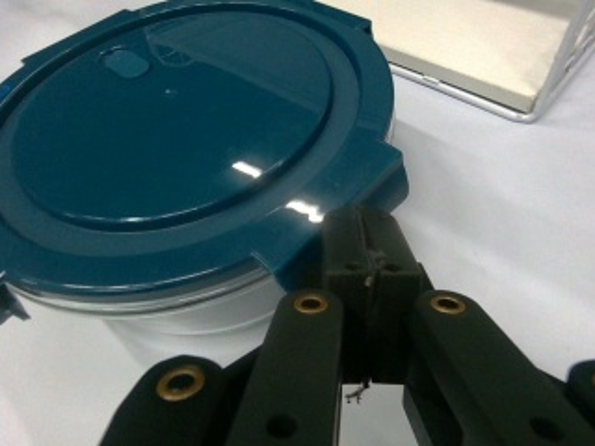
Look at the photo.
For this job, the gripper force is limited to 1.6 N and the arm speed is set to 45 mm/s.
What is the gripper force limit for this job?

The gripper force limit for this job is 1.6 N.

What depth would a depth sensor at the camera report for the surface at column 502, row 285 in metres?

About 0.154 m.

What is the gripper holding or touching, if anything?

Apparently a clip on the lid's edge.

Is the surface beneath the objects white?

Yes, it is white.

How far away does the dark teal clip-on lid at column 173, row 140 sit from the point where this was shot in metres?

About 0.130 m.

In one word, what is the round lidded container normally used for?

Storage

